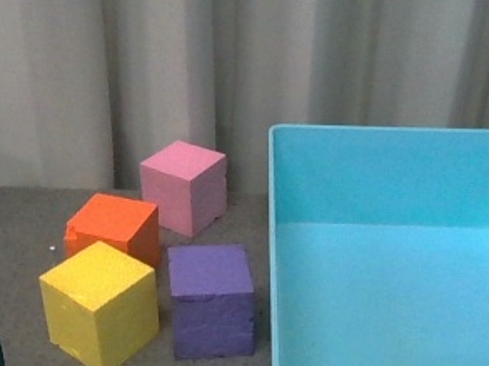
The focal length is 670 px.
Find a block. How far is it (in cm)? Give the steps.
Position in the image: (99, 296)
Edges: (69, 259), (135, 352)
Size in pixels = sqrt((135 - 69)**2 + (352 - 259)**2) = 114 px
Physical size ~ 8.3 cm
Distance from the camera = focal length * physical size / size in pixels = 670 * 8.3 / 114 = 48.8 cm
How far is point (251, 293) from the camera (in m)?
0.46
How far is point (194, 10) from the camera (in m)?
0.62
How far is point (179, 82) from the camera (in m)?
0.66
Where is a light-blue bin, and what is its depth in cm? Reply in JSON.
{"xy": [439, 251], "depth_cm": 60.7}
